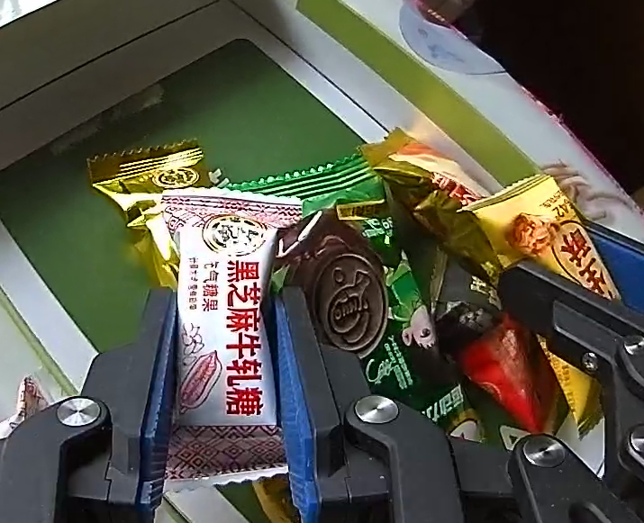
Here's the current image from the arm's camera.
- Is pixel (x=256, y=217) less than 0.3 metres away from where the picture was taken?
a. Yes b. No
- a
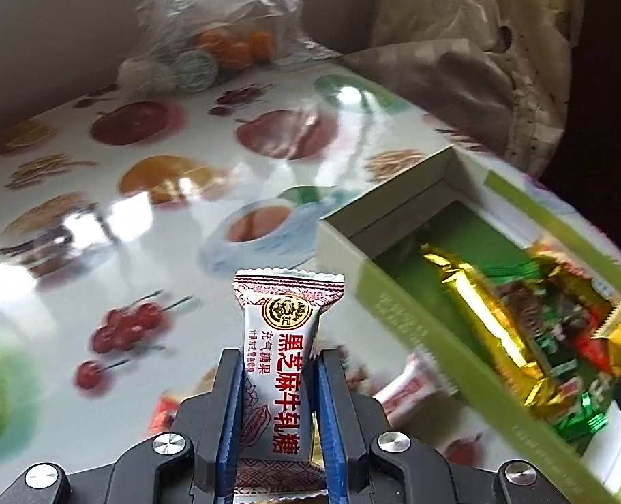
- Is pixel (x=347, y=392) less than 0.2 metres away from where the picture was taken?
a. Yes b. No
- a
